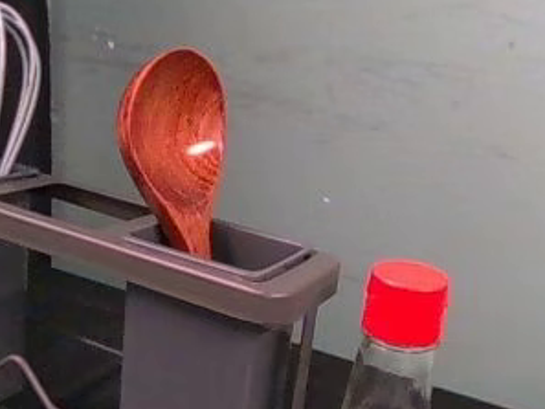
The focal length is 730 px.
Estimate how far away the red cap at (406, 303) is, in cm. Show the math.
Physical span ≈ 2.7 cm
Endpoints: (366, 298), (444, 309)
Apparent span = √((444 − 366)² + (309 − 298)²) = 79 px
Depth = focal length × physical span ÷ apparent span = 730 × 2.7 ÷ 79 = 24.9 cm
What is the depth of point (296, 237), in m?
0.90
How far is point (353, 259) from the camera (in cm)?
87.9
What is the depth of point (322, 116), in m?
0.85
